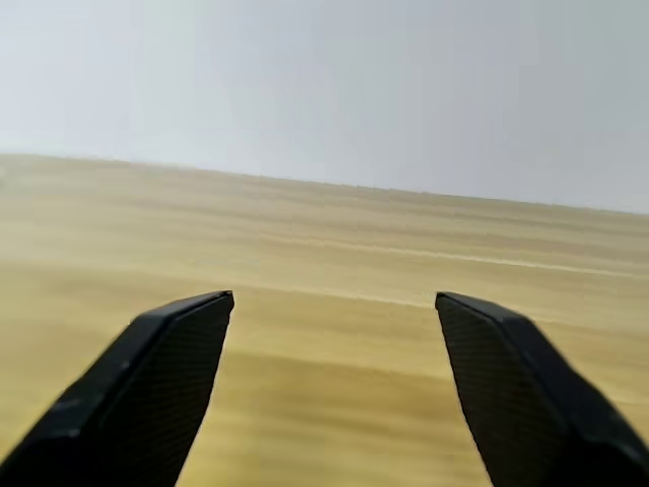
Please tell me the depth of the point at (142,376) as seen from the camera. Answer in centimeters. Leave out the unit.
5.7
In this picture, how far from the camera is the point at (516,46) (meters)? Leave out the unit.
0.468
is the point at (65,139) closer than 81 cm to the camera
Yes
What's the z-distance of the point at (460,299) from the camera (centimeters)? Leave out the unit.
8.5
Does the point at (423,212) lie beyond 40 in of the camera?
No
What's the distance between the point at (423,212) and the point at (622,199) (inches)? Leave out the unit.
14.7
